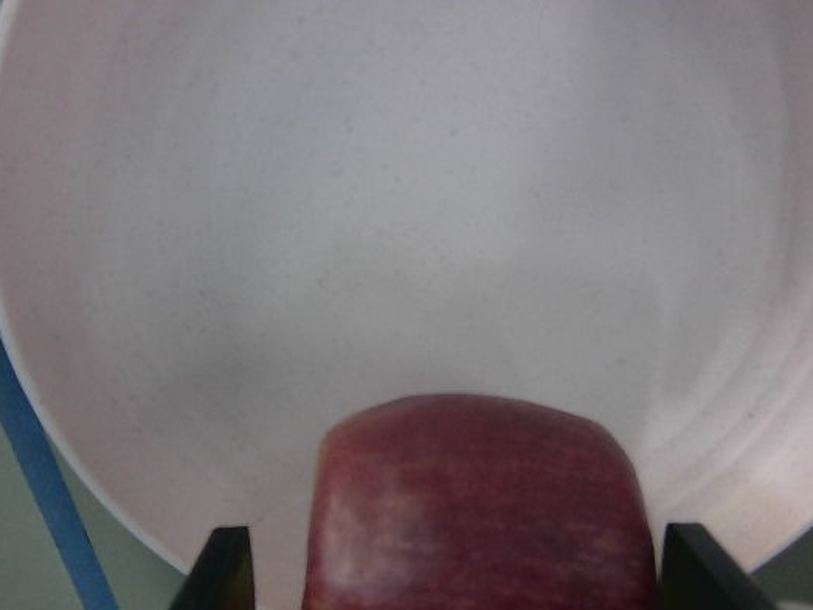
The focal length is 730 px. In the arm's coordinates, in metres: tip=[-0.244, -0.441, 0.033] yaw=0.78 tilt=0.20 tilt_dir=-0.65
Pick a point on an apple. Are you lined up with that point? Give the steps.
Apple: pixel (478, 606)
Where the gripper would land: (455, 546)
Error right in the image ≈ 0.001 m
Error up in the image ≈ 0.016 m, ignoring height (the point only appears below the landing spot because of the viewpoint)
Image right, in the arm's axes = (cos(yaw), sin(yaw)) = (cos(0.78), sin(0.78)) = (0.711, 0.703)
Image up, in the arm's axes = (-sin(yaw), cos(yaw)) = (-0.703, 0.711)
Move = error right × image right + error up × image up = 0.001 × (0.711, 0.703) + 0.016 × (-0.703, 0.711) = (-0.011, 0.012) m
Goal = tip + move = (-0.244, -0.441) + (-0.011, 0.012) = (-0.255, -0.429) m
Distance to move = √((-0.011)² + 0.012²) = 0.016 m
Lined up (within 0.02 m)? 0.016 < 0.02, so yes
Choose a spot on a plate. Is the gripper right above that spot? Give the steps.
Plate: pixel (269, 221)
Where the gripper would land: (455, 546)
Error right in the image ≈ -0.039 m
Error up in the image ≈ 0.066 m
Image right, in the arm's axes = (cos(yaw), sin(yaw)) = (cos(0.78), sin(0.78)) = (0.711, 0.703)
Image up, in the arm's axes = (-sin(yaw), cos(yaw)) = (-0.703, 0.711)
Move = error right × image right + error up × image up = -0.039 × (0.711, 0.703) + 0.066 × (-0.703, 0.711) = (-0.074, 0.020) m
Goal = tip + move = (-0.244, -0.441) + (-0.074, 0.020) = (-0.318, -0.421) m
Distance to move = √((-0.074)² + 0.020²) = 0.077 m
Lined up (within 0.02 m)? 0.077 ≥ 0.02, so no
